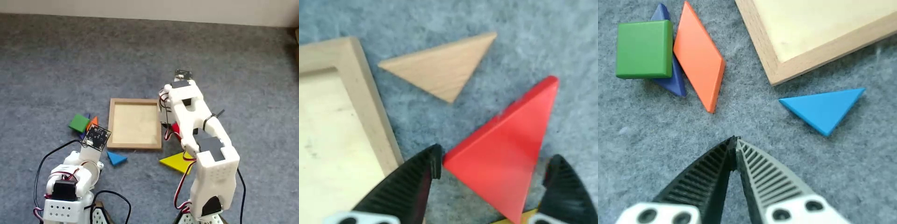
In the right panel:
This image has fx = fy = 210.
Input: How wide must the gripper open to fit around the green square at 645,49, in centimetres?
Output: 3.5 cm
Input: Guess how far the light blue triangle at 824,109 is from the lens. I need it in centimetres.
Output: 11.2 cm
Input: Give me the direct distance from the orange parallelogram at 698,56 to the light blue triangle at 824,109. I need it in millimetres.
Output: 80 mm
